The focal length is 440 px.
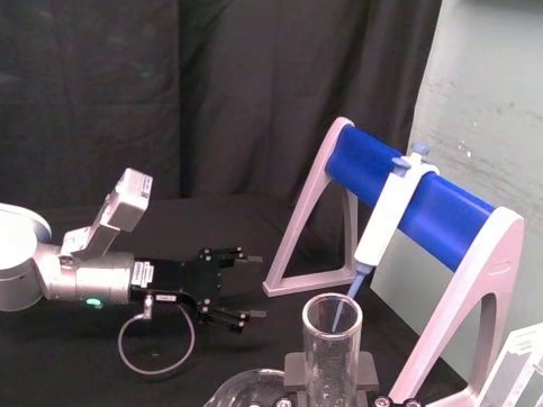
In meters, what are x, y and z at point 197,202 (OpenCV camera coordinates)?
(-0.152, 0.000, 0.929)

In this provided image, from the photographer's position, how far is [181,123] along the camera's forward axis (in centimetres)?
86.5

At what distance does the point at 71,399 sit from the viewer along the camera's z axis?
0.471 meters

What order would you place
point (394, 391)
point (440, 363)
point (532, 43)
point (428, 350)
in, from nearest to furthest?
point (428, 350)
point (394, 391)
point (440, 363)
point (532, 43)

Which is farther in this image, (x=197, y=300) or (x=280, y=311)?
(x=280, y=311)

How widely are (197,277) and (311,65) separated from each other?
21.47 inches

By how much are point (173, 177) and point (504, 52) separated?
65.8 cm

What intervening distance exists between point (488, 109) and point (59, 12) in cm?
74.7

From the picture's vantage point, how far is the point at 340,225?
1.075 meters

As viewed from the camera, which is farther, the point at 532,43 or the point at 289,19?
the point at 289,19

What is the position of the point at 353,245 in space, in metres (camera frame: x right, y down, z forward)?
(0.132, 0.068, 0.703)

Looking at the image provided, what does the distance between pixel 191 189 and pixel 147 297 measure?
484mm

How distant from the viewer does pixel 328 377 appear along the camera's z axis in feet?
0.418

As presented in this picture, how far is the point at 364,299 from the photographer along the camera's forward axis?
701mm

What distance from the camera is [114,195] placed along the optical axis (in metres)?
0.393

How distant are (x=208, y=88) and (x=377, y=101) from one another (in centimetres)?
33.7

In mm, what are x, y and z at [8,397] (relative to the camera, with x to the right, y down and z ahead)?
(-276, 204, 465)

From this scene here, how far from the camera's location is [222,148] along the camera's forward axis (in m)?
0.926

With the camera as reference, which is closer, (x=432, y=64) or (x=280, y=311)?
(x=280, y=311)

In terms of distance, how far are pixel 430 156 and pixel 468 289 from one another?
63.0cm

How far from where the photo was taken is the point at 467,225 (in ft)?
1.317

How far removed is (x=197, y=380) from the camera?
1.684 ft

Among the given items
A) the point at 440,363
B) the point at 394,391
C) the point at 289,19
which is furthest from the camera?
the point at 289,19
